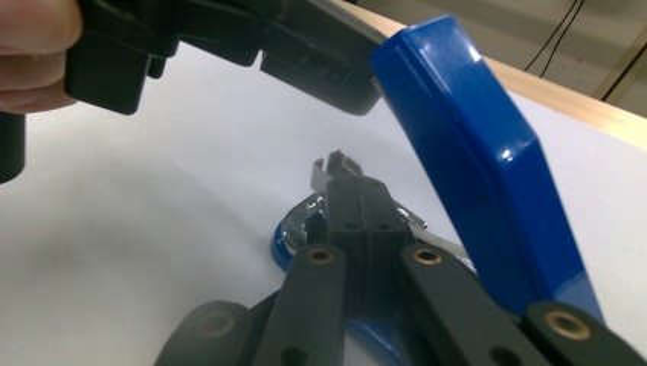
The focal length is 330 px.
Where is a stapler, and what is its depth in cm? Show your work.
Location: (479, 160)
Edge pixels: (445, 206), (543, 154)
Span in the image = √((543 - 445)² + (206 - 154)²) = 111 px
Physical span ≈ 2.9 cm
Distance = focal length · physical span / span in the image = 330 · 2.9 / 111 = 8.6 cm
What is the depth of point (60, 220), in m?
0.15
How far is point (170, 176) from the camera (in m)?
0.18
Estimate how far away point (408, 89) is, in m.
0.09
